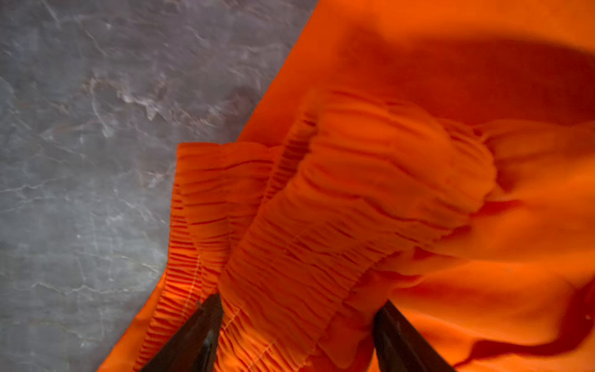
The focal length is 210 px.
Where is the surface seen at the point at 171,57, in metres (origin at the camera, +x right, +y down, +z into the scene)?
(-0.060, -0.057, 0.101)

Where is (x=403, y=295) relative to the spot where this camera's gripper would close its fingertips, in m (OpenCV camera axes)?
(0.052, -0.002, 0.005)

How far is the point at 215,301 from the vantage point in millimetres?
84

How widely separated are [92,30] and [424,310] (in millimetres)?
204

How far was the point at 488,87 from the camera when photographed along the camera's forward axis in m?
0.09

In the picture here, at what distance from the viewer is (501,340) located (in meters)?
0.10

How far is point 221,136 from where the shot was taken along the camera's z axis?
104 millimetres

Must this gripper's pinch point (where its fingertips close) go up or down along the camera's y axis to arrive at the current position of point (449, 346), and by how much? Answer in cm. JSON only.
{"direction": "down", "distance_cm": 2.6}

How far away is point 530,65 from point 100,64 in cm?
19.5

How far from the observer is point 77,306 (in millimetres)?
121

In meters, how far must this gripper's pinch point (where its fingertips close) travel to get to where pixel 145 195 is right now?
0.09

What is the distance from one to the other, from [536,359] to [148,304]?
7.94 inches

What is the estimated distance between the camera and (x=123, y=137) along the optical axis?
4.22 inches

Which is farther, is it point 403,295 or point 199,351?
point 403,295

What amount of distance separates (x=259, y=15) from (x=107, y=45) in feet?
0.25

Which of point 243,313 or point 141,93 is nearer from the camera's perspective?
point 243,313

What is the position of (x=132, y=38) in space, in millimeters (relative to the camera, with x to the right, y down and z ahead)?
(-79, -66, 101)

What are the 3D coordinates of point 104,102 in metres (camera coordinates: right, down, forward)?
(-0.097, -0.039, 0.106)

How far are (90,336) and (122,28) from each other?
16.0 centimetres

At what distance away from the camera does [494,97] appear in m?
0.09

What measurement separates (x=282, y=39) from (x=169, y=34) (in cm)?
5.4

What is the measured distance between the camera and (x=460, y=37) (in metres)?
0.09

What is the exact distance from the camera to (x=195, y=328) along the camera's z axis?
0.237ft

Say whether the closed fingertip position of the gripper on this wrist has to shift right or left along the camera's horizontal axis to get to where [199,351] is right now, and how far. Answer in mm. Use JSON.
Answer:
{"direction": "left", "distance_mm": 33}
